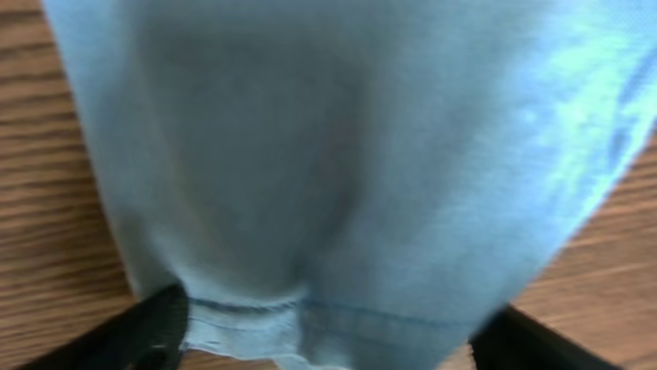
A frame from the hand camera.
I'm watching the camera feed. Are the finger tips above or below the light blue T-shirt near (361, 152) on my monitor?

below

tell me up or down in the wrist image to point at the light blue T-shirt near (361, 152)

up

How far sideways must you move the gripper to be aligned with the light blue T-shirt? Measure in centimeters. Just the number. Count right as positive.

0.8

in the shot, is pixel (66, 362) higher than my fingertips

no

